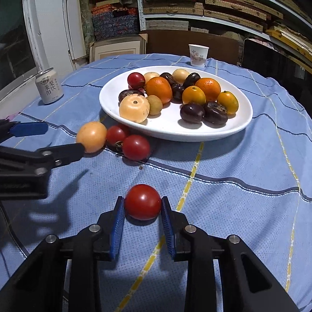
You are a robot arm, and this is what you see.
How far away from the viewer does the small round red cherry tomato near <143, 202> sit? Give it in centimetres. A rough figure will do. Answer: 11 centimetres.
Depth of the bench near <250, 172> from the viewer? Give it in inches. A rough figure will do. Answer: 6 inches.
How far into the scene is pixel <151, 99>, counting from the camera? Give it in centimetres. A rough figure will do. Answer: 20 centimetres.
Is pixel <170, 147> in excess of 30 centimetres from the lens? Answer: No.
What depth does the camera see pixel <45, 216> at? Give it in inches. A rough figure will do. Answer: 5 inches.
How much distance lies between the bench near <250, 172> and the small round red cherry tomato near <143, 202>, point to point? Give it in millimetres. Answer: 134 millimetres.
